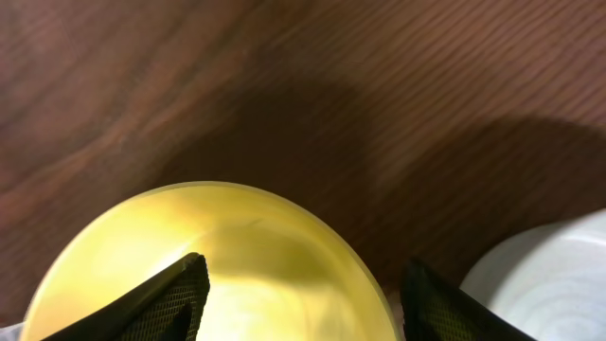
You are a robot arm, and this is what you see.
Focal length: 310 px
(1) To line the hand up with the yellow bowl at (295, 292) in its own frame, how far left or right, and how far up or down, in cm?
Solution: 0.2 to the left / 3.0 down
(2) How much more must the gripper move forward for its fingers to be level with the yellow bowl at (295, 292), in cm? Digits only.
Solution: 2.5
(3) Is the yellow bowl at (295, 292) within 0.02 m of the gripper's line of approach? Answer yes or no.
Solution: no
